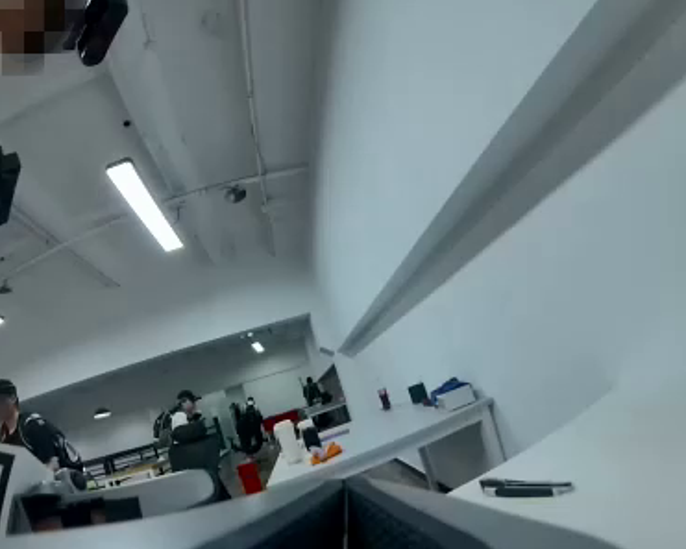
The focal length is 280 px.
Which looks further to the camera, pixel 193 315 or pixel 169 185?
pixel 193 315

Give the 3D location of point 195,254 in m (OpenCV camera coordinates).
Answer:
(-2.056, -0.348, 3.702)

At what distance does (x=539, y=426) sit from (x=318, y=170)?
2.380 metres

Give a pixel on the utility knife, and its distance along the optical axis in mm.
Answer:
[526, 485], 307 mm

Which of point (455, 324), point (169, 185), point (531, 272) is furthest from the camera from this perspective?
point (169, 185)

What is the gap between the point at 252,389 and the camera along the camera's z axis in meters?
4.159

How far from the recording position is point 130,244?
3105 millimetres

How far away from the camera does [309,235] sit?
11.459 feet

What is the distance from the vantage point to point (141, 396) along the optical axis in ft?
12.256

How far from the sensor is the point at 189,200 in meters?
2.761

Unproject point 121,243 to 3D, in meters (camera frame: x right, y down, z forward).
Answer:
(-2.740, -0.517, 3.009)

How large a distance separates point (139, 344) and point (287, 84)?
3.495 meters

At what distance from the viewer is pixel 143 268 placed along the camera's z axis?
357.4 cm

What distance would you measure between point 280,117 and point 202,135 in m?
0.679

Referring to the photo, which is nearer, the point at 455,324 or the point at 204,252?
the point at 455,324

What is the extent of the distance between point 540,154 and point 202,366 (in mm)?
4838

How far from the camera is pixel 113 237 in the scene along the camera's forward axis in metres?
2.879

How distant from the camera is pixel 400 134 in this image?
1133 millimetres
